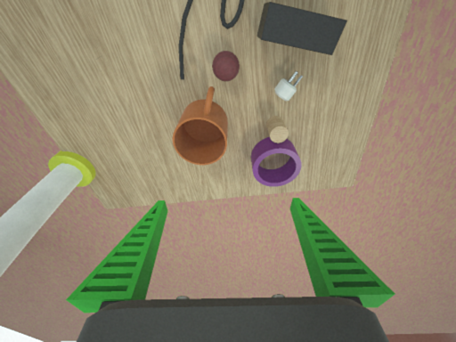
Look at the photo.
The left-right offset of the mug with respect to the end effector is 2 in left.
From the end effector fingertips to the block it is 10 in.
Of the roll of tape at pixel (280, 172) and the cylinder, the manipulator's fingertips sit nearer to the cylinder.
Measured at the fingertips, my distance to the ball is 9 in.
Relative to the gripper, the charger is on the right.
The spot at pixel (363, 139) is positioned to the gripper's right.
For the spot at pixel (121, 102) versus the spot at pixel (183, 74), the item nearer the tool tip is the spot at pixel (183, 74).
